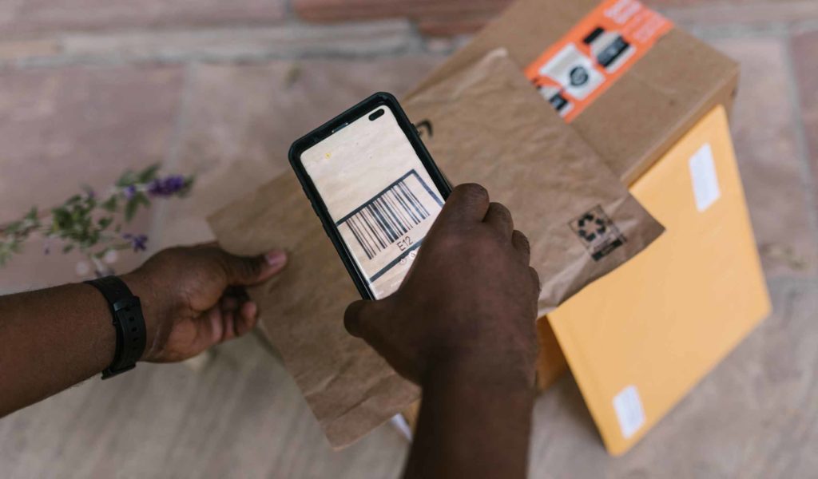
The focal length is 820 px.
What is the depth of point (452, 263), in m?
0.489
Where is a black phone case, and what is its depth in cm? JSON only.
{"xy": [319, 202], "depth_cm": 57.9}
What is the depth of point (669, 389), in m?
0.770
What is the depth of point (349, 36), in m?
1.000
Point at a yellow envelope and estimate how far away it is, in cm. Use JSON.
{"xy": [669, 293], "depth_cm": 71.7}
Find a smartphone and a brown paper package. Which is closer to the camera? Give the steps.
Smartphone: at (371, 190), depth ≈ 57.8 cm
Brown paper package: at (465, 151), depth ≈ 64.1 cm
Compare the depths: 57.8 < 64.1
Closer to the camera: smartphone
